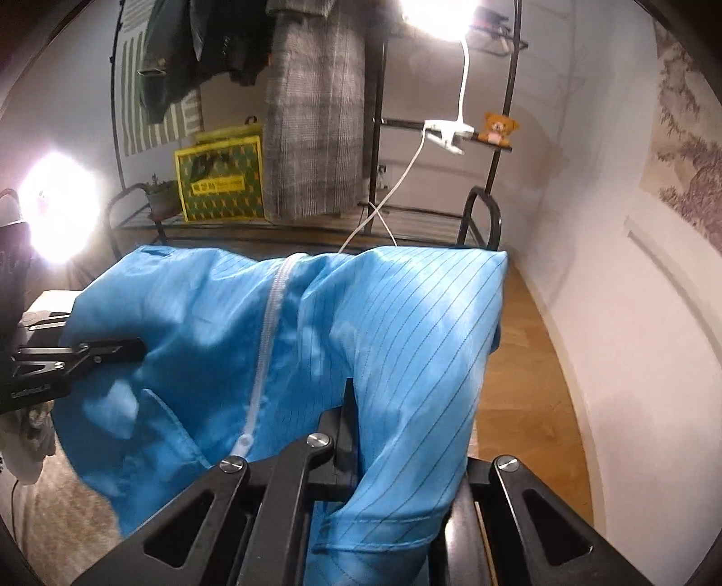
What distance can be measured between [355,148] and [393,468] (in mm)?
712

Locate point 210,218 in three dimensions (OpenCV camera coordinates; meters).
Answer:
(-0.508, -0.317, 0.800)

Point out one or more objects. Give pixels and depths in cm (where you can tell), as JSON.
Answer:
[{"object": "clip lamp", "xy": [447, 131], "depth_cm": 52.3}, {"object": "hanging grey plaid coat", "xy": [312, 117], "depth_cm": 49.6}, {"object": "yellow-green bag", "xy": [221, 180], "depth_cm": 70.6}, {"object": "black metal rack", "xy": [479, 217]}]

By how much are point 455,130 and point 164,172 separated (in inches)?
41.84

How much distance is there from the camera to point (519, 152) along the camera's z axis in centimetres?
93.5

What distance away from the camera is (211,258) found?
16.3 centimetres

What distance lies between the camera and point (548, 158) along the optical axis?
92.4cm

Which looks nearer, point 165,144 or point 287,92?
point 287,92

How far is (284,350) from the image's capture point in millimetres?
145

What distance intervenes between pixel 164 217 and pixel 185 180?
0.955 feet

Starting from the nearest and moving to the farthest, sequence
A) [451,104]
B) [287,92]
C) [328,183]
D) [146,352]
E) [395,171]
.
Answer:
1. [146,352]
2. [287,92]
3. [328,183]
4. [451,104]
5. [395,171]

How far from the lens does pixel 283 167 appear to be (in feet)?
1.776

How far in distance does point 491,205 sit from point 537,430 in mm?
665

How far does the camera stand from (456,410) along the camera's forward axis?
66 millimetres

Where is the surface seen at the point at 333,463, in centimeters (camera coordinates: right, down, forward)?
(-0.8, 4.4, 7.4)

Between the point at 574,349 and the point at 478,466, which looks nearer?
the point at 478,466

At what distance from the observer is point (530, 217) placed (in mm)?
1145

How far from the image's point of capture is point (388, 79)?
783 mm
